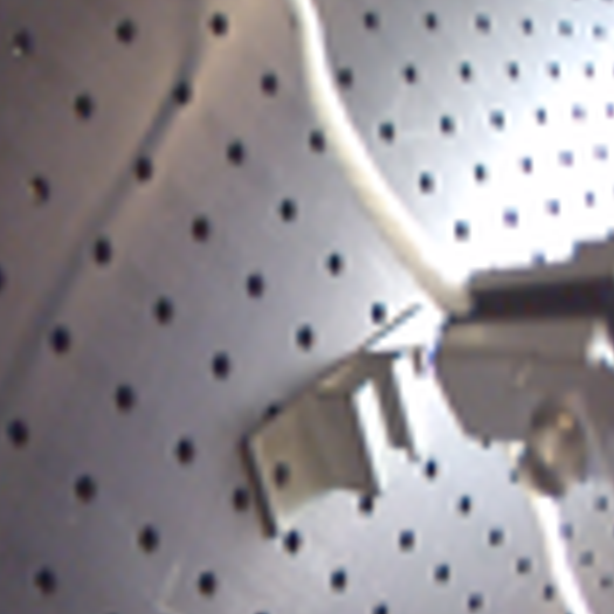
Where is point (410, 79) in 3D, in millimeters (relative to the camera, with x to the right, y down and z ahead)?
(43, -72, 299)

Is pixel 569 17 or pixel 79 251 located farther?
pixel 569 17

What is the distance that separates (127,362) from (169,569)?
52 millimetres

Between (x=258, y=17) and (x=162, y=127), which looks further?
(x=258, y=17)

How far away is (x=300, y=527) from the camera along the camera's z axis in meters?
0.256

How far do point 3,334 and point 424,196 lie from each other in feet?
0.565

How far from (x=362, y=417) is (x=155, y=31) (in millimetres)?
118

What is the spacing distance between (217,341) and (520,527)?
17.1 centimetres

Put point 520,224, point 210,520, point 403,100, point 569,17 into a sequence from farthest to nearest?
point 569,17, point 520,224, point 403,100, point 210,520

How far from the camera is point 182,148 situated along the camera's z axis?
0.773 ft

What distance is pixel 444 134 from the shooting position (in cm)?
30.4

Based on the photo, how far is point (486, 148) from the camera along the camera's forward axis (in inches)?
12.56

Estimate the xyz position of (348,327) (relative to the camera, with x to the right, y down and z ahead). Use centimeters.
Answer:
(1.5, 0.6, 27.1)

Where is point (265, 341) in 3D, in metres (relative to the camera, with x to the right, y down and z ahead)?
(-0.014, 0.009, 0.251)

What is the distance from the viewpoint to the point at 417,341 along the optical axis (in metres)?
0.285

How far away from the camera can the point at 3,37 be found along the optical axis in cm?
20.2

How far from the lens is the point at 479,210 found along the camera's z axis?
1.034 feet

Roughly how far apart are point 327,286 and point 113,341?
83 mm

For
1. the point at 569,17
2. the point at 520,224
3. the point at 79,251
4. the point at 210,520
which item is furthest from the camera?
the point at 569,17

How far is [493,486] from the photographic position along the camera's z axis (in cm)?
31.6

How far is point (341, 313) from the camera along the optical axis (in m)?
0.270

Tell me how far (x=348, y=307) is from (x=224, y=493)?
71mm

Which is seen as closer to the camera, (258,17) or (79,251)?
(79,251)
